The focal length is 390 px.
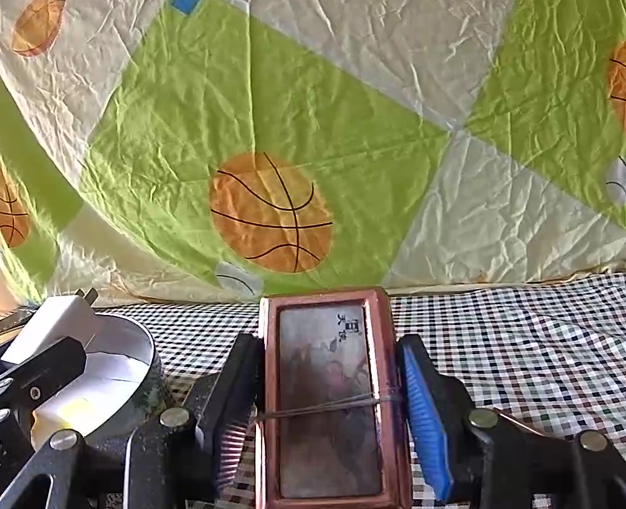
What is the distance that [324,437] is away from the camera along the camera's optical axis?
9.8 cm

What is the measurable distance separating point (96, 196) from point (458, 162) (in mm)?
514

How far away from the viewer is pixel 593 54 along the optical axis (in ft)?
1.186

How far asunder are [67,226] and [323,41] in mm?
488

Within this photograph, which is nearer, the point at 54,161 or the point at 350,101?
the point at 350,101

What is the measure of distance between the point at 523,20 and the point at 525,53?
48mm

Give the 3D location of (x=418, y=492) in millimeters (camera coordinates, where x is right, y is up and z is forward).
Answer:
(62, -143, 193)

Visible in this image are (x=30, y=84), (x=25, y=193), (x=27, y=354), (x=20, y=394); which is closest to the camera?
(x=20, y=394)

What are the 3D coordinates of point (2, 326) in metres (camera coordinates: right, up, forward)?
(-0.540, -0.129, 0.499)

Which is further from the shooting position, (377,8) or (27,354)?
(377,8)

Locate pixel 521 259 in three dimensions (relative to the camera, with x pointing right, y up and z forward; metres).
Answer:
(0.271, -0.008, 0.450)

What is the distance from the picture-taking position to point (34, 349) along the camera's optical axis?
0.134 meters

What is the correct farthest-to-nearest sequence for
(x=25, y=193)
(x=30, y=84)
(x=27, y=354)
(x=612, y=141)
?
1. (x=25, y=193)
2. (x=30, y=84)
3. (x=612, y=141)
4. (x=27, y=354)

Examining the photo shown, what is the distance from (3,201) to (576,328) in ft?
2.886

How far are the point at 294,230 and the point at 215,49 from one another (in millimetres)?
258

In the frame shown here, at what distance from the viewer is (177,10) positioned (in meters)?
0.423

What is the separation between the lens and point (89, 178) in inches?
19.82

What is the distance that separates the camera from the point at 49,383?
0.122 meters

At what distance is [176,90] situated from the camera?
17.73 inches

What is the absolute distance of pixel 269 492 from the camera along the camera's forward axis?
3.53 inches

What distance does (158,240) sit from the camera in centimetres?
52.3

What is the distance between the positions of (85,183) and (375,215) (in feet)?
1.426

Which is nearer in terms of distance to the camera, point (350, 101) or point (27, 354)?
point (27, 354)
